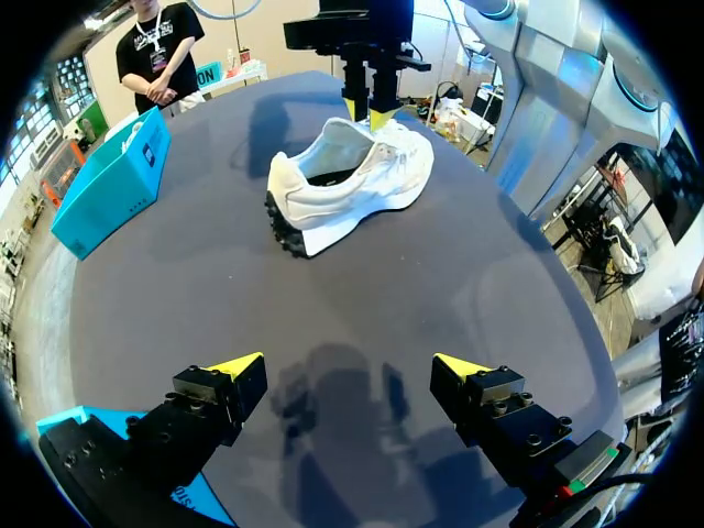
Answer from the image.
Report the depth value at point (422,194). 34.8 cm
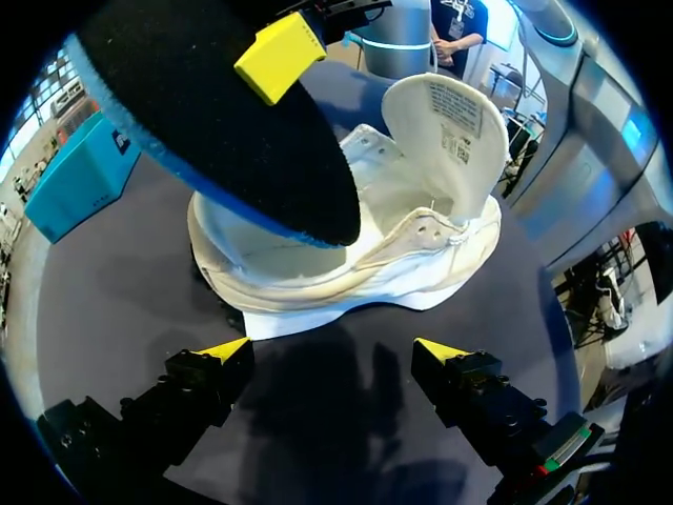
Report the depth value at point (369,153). 13.8 cm
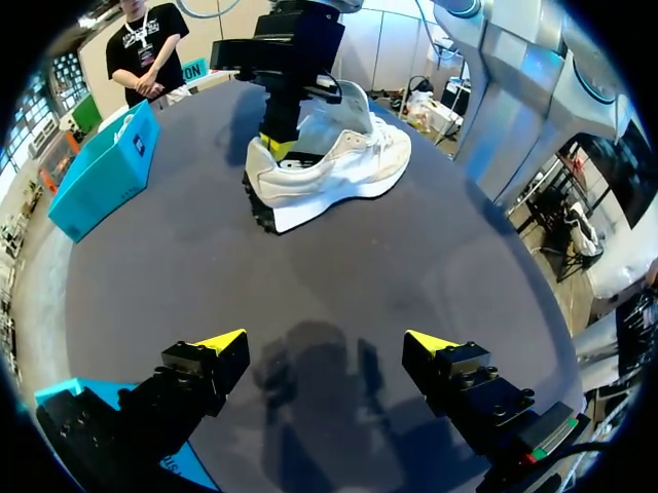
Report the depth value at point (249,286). 25.4 cm
